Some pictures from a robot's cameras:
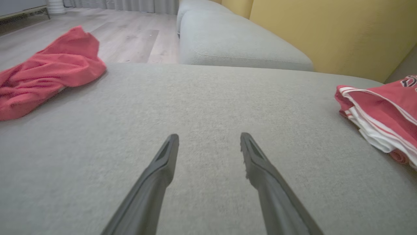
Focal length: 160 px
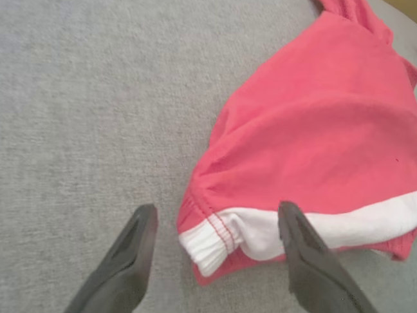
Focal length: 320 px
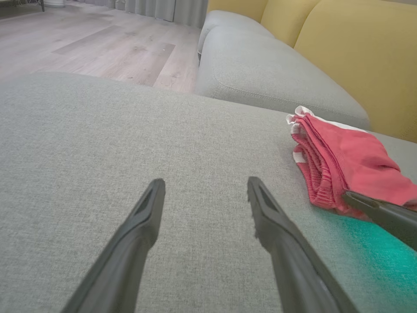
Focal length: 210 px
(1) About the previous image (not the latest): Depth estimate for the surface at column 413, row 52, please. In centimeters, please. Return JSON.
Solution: {"result_cm": 44.7}
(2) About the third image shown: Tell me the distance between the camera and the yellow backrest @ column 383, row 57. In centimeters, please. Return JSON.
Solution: {"result_cm": 75.4}
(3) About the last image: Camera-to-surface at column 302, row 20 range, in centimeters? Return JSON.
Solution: {"result_cm": 151.8}
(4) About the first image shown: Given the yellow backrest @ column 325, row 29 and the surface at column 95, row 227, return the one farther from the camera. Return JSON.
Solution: {"result": "yellow backrest @ column 325, row 29"}
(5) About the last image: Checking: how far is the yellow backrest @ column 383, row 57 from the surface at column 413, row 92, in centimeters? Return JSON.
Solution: {"result_cm": 21.2}
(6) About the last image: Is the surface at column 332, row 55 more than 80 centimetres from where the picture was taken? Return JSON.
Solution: {"result": true}
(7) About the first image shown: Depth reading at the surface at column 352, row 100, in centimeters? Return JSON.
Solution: {"result_cm": 23.4}
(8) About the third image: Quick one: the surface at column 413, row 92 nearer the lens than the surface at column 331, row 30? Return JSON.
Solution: {"result": true}
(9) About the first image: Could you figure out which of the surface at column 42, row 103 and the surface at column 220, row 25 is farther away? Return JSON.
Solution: {"result": "surface at column 220, row 25"}
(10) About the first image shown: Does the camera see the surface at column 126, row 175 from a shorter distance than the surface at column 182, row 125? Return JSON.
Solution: {"result": true}
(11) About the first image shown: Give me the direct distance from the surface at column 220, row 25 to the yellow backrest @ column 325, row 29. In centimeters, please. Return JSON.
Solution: {"result_cm": 50.7}
